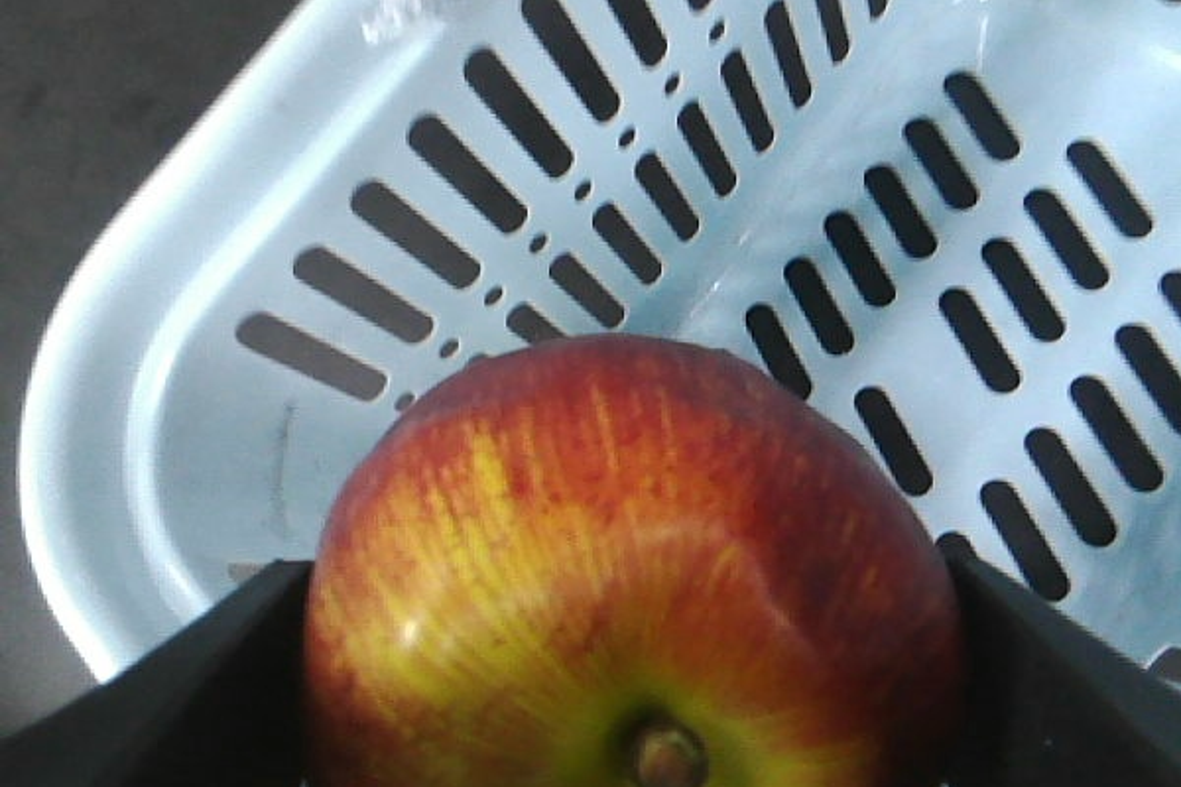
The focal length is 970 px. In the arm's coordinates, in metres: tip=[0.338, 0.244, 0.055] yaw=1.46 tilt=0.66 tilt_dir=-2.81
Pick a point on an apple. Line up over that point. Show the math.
Apple: pixel (630, 618)
Going straight down, the gripper lands at: (627, 649)
Offset right in the image ≈ 0.010 m
Offset up in the image ≈ 0.004 m
Image right, in the arm's axes = (cos(yaw), sin(yaw)) = (cos(1.46), sin(1.46)) = (0.111, 0.994)
Image up, in the arm's axes = (-sin(yaw), cos(yaw)) = (-0.994, 0.111)
Move = offset right × image right + offset up × image up = 0.010 × (0.111, 0.994) + 0.004 × (-0.994, 0.111) = (-0.003, 0.010) m
Goal = tip + move = (0.338, 0.244) + (-0.003, 0.010) = (0.335, 0.254) m
Length of the move = √((-0.003)² + 0.010²) = 0.010 m
Lined up to begin with (within 0.02 m)? 0.010 < 0.02, so yes
